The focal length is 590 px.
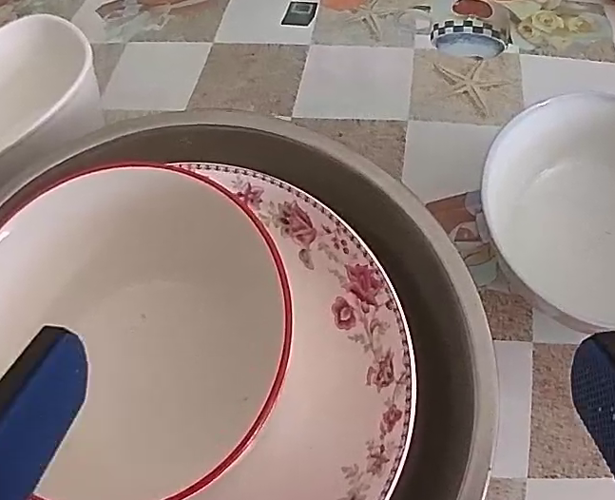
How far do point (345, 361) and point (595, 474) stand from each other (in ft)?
0.382

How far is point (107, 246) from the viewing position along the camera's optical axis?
0.685ft

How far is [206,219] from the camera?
189mm

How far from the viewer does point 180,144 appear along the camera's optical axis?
9.61 inches

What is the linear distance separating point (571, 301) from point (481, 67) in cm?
16.1

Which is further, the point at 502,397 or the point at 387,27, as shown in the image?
the point at 387,27

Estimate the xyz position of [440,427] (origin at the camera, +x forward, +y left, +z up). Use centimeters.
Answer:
(18.0, -4.2, -5.8)

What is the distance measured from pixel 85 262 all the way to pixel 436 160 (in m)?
0.182

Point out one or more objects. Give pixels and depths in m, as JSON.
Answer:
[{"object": "red-rimmed bowl", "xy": [163, 309], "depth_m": 0.223}, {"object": "pink floral plate", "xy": [343, 385], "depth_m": 0.210}, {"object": "round white bowl", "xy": [609, 214], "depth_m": 0.241}, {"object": "square white bowl", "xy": [10, 100], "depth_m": 0.340}, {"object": "steel basin", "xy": [438, 318], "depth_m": 0.195}]

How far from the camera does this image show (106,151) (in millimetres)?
245

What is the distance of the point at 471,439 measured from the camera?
17.2cm

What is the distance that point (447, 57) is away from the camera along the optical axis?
0.332 meters

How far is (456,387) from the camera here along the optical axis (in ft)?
0.603

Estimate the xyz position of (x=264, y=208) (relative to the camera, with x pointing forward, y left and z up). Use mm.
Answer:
(234, 17, 16)

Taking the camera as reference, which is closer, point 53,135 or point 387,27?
point 53,135

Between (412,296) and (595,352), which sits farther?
(412,296)

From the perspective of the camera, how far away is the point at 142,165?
18.7cm

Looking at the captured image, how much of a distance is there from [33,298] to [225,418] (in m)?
0.083
